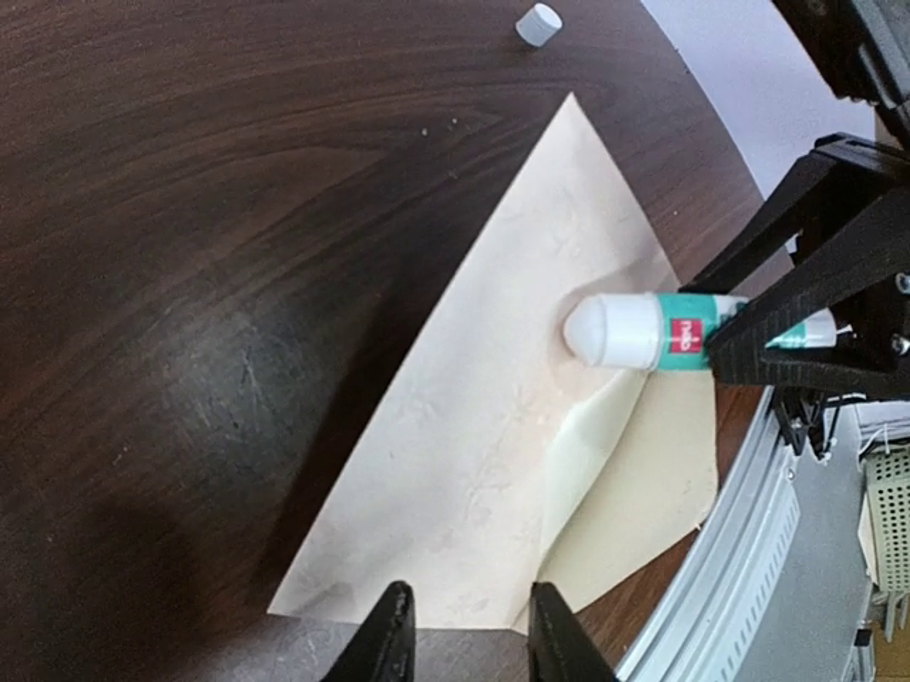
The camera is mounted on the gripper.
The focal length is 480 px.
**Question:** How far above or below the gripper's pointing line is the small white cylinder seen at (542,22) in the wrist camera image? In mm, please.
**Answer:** up: 180 mm

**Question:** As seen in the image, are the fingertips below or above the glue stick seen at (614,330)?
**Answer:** below

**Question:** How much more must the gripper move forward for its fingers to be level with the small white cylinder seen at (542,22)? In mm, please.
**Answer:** around 267 mm

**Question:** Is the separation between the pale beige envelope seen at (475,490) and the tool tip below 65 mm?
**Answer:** yep

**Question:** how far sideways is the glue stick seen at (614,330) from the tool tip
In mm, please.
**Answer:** right: 38 mm

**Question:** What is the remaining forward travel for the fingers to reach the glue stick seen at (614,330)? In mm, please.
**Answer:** around 52 mm

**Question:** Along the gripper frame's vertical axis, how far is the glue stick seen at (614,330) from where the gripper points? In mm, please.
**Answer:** up: 42 mm

